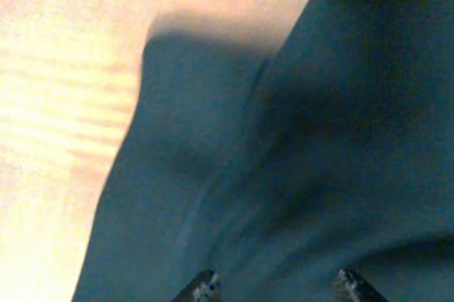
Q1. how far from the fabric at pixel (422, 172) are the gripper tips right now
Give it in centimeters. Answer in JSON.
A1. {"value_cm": 12}

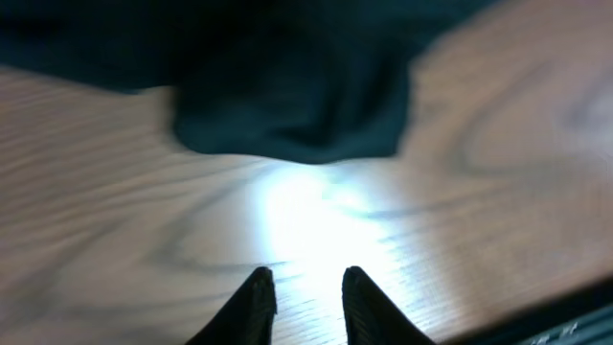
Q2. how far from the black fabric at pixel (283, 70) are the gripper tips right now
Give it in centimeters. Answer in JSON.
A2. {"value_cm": 13}

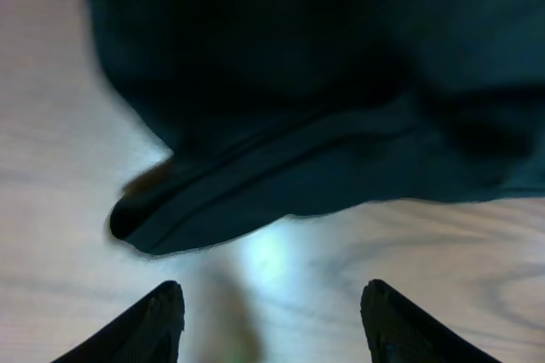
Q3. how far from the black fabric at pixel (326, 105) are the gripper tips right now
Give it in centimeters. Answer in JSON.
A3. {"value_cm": 9}

